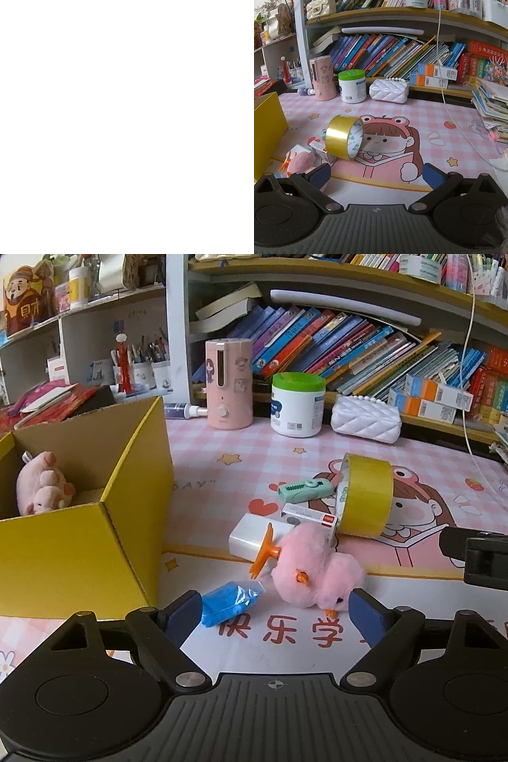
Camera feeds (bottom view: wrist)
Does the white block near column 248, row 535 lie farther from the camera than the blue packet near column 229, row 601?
yes
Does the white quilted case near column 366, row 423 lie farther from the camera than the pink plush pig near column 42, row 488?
yes
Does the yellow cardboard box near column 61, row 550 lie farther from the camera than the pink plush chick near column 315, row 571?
no
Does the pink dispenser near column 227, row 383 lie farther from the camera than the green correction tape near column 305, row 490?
yes
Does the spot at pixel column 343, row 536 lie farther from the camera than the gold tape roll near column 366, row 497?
yes
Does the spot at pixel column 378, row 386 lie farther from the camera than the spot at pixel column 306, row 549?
yes
